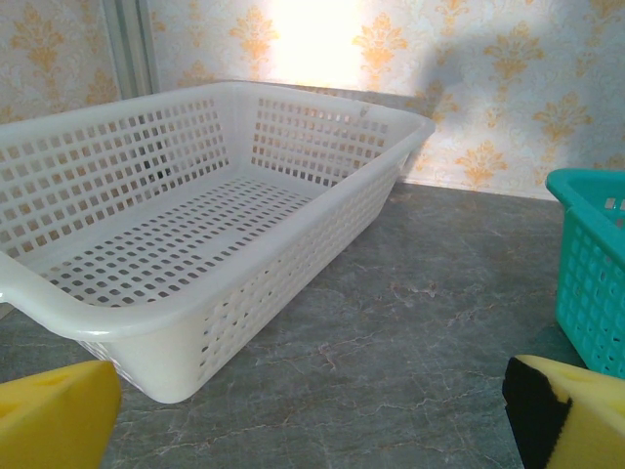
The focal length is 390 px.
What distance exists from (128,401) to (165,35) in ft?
1.370

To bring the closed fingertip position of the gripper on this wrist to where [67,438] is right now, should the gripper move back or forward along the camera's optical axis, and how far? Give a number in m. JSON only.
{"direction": "back", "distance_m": 0.018}

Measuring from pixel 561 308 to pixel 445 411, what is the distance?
0.122 meters

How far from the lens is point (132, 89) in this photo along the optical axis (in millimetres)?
465

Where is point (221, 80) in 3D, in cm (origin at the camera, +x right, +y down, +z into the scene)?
(-10.7, -19.2, 47.4)

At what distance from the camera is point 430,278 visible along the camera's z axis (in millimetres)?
318

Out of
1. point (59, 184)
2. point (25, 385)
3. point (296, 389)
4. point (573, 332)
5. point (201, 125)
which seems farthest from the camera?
point (201, 125)

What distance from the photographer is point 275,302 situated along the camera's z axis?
24.8 cm

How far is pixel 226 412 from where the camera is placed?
0.700 ft

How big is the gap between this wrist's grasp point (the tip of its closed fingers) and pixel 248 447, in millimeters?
132

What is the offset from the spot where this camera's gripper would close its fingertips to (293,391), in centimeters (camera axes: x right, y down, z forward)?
(-1.0, 5.8, 13.3)

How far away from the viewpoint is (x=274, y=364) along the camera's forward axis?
24.2 cm

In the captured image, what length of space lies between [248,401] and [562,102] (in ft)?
1.453

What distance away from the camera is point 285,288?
9.73 inches

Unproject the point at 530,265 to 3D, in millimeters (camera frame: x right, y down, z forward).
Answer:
(201, 27, 343)

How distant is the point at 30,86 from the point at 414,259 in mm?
381

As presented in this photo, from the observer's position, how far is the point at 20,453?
64 mm

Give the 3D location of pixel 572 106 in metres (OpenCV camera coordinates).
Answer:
(0.292, -0.141, 0.418)

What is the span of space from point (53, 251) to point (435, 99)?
0.415 meters

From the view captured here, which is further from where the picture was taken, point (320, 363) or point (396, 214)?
point (396, 214)

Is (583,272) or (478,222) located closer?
(583,272)

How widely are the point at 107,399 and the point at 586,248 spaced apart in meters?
0.244

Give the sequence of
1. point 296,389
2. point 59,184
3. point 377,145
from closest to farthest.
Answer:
point 296,389, point 59,184, point 377,145

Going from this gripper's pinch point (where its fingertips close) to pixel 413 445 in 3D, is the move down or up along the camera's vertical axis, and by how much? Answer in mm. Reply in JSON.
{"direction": "down", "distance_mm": 77}

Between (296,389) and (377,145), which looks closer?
(296,389)

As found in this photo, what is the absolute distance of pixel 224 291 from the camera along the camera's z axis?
0.470 ft

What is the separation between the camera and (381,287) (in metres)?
0.308
